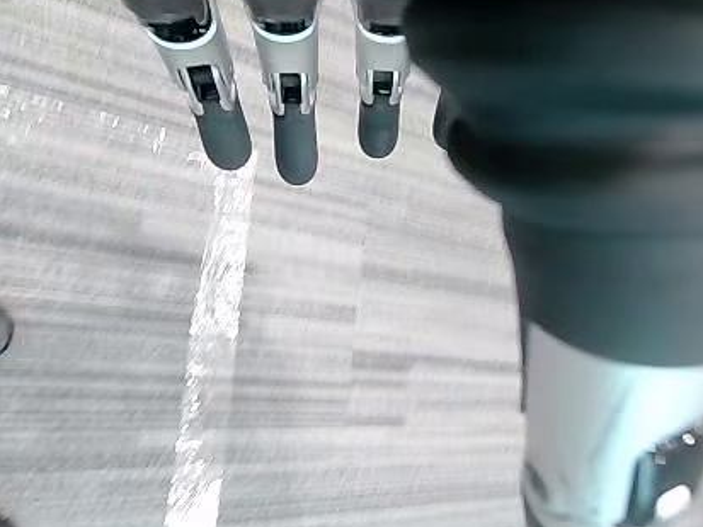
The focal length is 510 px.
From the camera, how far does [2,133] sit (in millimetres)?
475

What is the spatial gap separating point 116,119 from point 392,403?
478 mm

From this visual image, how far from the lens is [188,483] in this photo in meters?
0.554

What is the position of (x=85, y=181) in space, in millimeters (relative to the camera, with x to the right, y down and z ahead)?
(-269, -84, 509)

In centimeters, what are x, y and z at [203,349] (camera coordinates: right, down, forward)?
(-16.3, 9.3, 56.4)

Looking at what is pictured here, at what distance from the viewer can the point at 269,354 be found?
0.602 m

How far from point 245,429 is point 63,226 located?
0.290 m

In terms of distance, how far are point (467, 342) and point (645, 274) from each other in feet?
2.400

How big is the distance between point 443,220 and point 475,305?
0.139m

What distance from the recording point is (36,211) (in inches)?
19.19

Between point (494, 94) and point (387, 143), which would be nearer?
point (494, 94)

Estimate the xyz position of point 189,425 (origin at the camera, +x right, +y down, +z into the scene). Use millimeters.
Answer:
(-174, 173, 556)

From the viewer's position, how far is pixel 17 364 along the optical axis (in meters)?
0.481

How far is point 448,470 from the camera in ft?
2.419

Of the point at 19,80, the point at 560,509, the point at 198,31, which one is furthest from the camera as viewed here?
the point at 19,80

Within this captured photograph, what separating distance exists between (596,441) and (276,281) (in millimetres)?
553

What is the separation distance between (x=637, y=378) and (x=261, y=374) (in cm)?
56.5

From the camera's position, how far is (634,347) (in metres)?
0.059

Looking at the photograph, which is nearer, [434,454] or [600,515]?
[600,515]

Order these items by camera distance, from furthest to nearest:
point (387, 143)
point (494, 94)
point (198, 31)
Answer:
point (387, 143), point (198, 31), point (494, 94)

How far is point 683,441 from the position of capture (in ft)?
0.207

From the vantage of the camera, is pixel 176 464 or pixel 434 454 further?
pixel 434 454

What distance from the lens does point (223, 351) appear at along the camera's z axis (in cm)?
57.5
